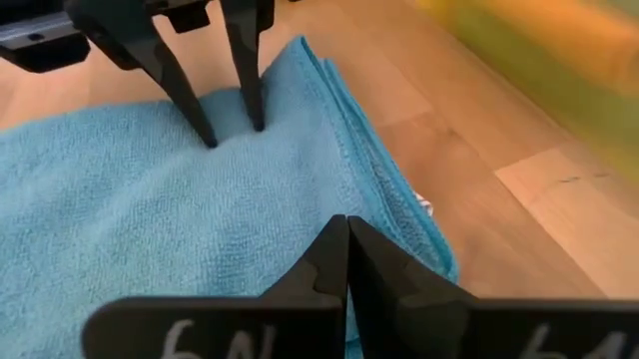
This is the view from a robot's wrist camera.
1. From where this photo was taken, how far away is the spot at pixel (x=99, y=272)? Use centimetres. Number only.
12.5
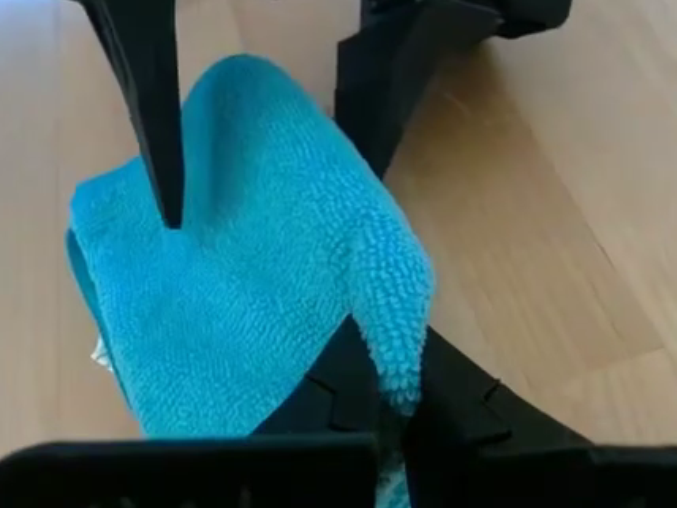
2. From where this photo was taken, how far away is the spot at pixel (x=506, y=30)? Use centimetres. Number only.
17.4
